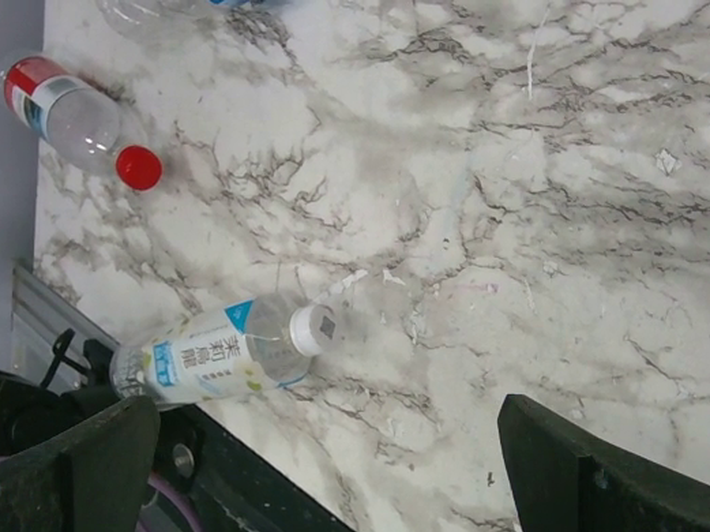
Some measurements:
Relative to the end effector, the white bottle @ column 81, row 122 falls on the left.
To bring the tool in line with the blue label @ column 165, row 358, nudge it left.
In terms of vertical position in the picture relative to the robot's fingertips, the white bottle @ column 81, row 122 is further up.
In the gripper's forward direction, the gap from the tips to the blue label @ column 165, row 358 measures 0.170 meters.
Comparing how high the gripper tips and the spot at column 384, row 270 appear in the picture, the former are lower.
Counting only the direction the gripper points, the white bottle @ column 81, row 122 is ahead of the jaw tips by 0.354 meters.
